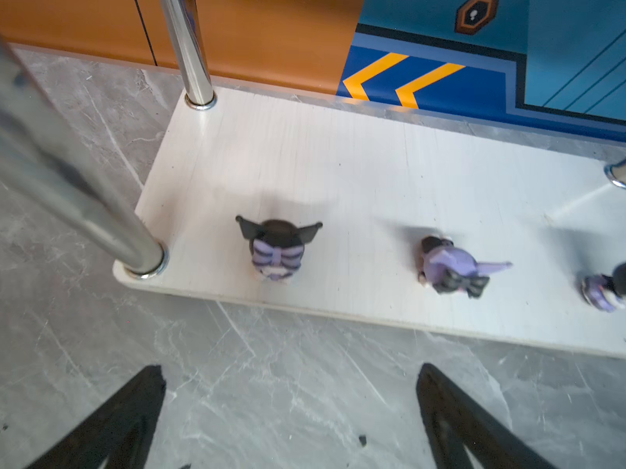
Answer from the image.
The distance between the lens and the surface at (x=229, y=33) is 0.34 m.
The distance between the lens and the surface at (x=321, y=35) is 0.34 m.
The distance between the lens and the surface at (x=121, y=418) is 0.07 m.
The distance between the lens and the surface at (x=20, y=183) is 0.08 m.
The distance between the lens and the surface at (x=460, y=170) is 0.28 m.
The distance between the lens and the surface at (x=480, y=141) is 0.30 m.
